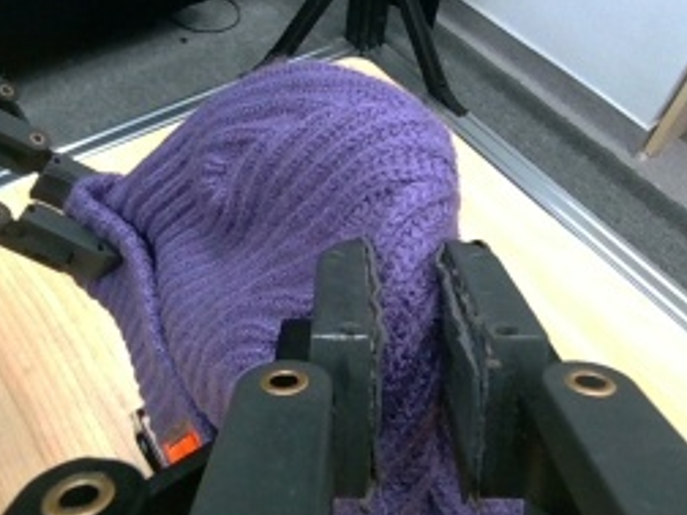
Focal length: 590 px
Give me the range from the camera to the surface at (437, 429).
(a) 1.6 cm
(b) 9.5 cm
(c) 2.9 cm
(d) 5.3 cm
=> b
Give me the range from the camera to the surface at (677, 410).
(a) 10.6 cm
(b) 20.6 cm
(c) 40.2 cm
=> c
Give me the range from the camera to the surface at (418, 243).
(a) 28.3 cm
(b) 45.0 cm
(c) 11.2 cm
(d) 17.8 cm
=> c
